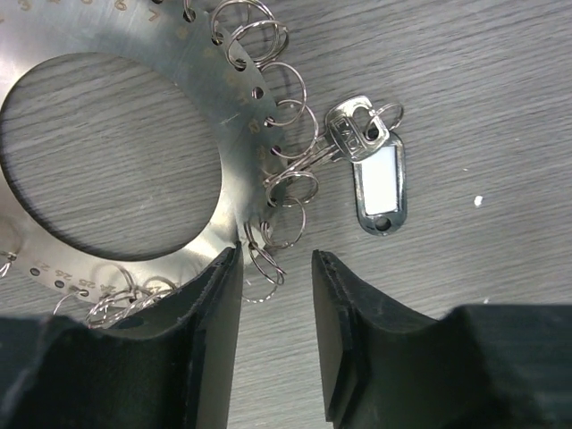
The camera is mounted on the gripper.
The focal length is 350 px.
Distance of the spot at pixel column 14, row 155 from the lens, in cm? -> About 13.8 cm
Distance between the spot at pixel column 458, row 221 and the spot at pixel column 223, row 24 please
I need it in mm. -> About 131 mm
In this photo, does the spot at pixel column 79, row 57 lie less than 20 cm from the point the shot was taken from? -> Yep
